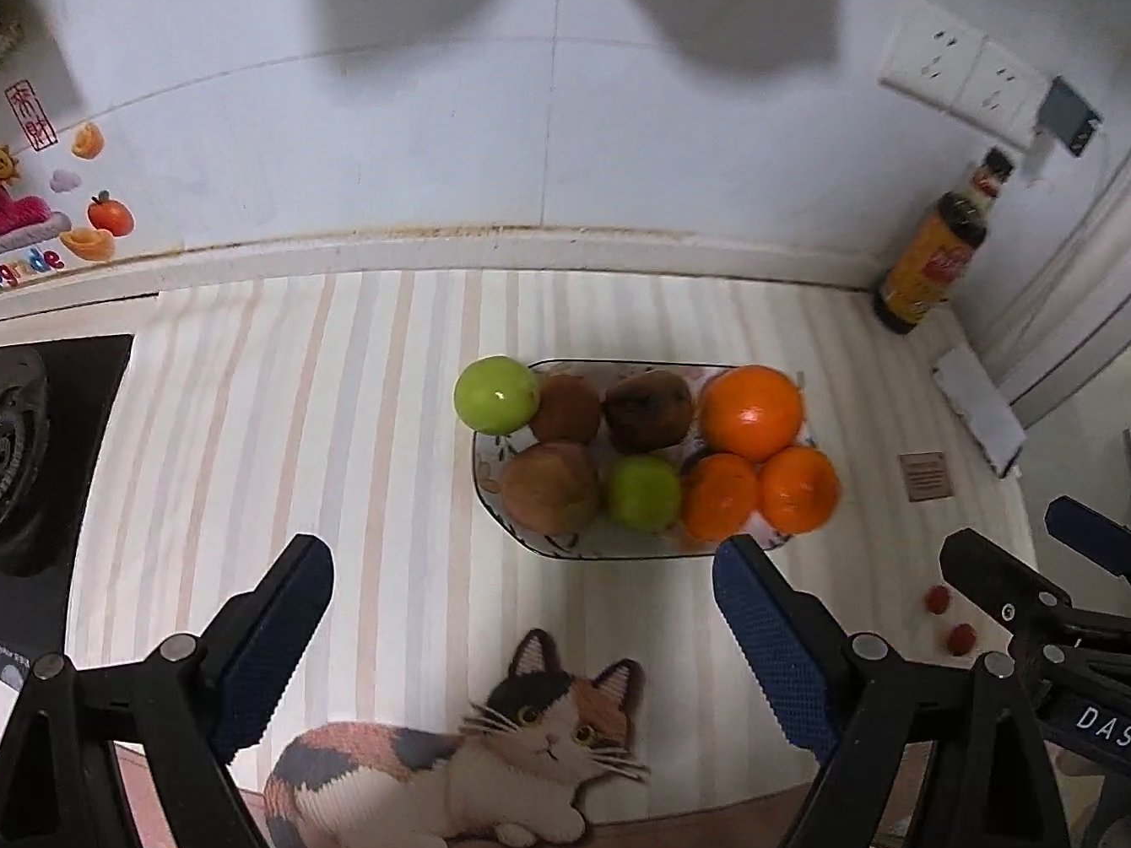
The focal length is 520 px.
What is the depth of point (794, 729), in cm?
6.7
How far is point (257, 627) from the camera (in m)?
0.077
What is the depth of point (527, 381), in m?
0.342
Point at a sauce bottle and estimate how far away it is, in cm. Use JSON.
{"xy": [940, 252], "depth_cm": 36.7}
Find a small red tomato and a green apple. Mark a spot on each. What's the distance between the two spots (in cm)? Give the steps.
Small red tomato: at (105, 214), depth ≈ 38.5 cm
Green apple: at (495, 389), depth ≈ 33.6 cm
Gap across the image ≈ 45.0 cm
Depth gap = 38.5 − 33.6 = 4.9 cm
Total distance = √(gap across the image² + depth gap²) = √(45.0² + 4.9²) = 45.3 cm
